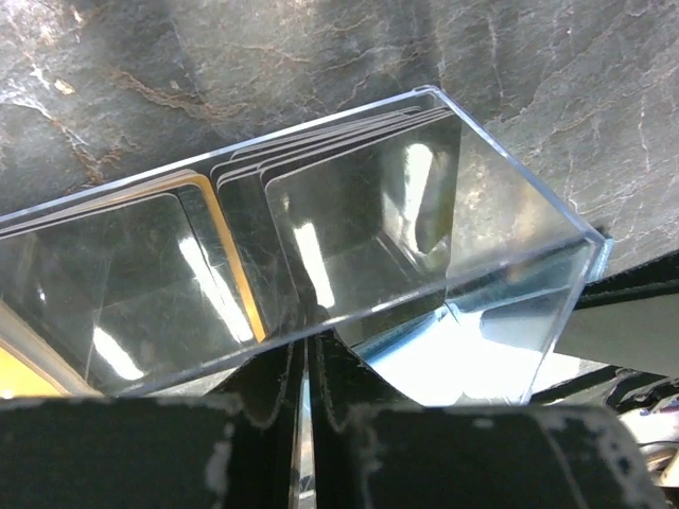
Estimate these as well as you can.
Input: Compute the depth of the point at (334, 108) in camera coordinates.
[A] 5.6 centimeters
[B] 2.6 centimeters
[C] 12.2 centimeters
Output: [C] 12.2 centimeters
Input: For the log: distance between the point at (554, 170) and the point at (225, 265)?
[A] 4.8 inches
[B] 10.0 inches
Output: [A] 4.8 inches
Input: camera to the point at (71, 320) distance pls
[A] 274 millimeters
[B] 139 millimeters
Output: [B] 139 millimeters
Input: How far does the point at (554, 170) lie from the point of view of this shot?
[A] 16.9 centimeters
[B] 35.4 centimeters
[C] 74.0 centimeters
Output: [A] 16.9 centimeters
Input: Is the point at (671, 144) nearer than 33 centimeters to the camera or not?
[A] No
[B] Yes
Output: [B] Yes
